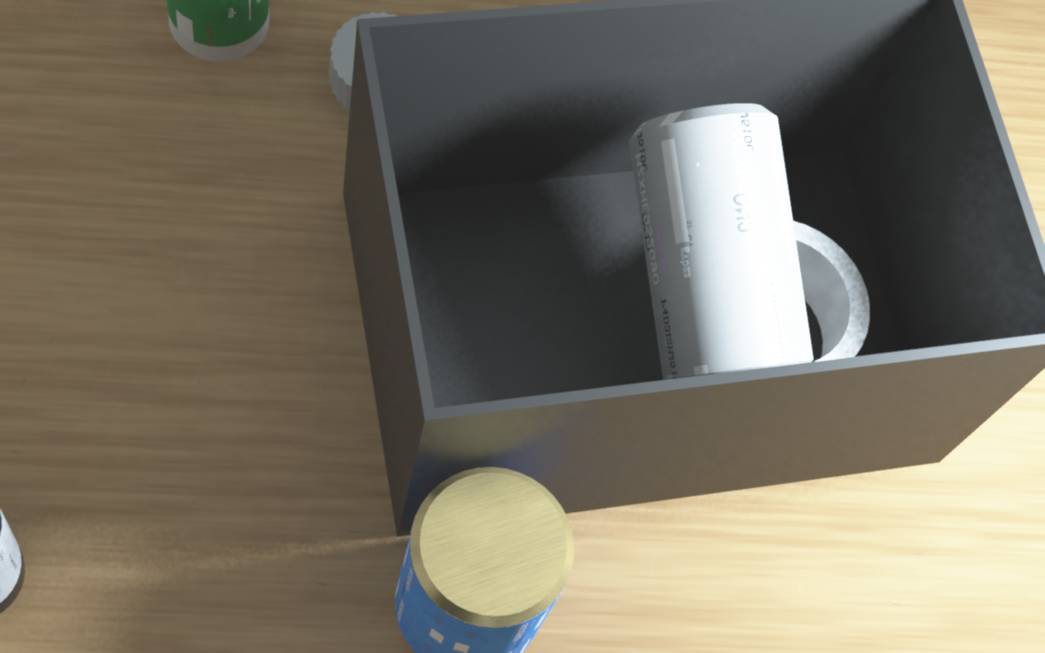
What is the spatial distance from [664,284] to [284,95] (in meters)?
0.271

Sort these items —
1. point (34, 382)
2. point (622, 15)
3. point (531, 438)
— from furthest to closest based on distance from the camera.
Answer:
1. point (34, 382)
2. point (622, 15)
3. point (531, 438)

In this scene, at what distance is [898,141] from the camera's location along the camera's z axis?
0.895 metres

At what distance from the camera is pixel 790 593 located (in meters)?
0.859

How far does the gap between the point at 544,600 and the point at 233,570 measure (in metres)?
0.182

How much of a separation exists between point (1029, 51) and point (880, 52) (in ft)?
0.654

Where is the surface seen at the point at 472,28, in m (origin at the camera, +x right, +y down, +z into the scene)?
(-0.024, -0.141, 0.779)

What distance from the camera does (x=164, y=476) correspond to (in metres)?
0.838

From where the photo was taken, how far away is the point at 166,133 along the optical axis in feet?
3.009

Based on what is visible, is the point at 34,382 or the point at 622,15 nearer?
the point at 622,15

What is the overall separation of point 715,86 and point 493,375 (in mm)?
193

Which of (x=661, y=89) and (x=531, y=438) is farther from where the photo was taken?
(x=661, y=89)

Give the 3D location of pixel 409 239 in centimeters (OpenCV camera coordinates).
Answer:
(-6.2, -4.8, 90.8)

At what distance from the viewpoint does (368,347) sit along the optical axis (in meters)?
0.875

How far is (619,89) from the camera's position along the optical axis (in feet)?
2.811

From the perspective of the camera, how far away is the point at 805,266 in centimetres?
90.4

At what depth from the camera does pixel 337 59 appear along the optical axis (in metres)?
0.922
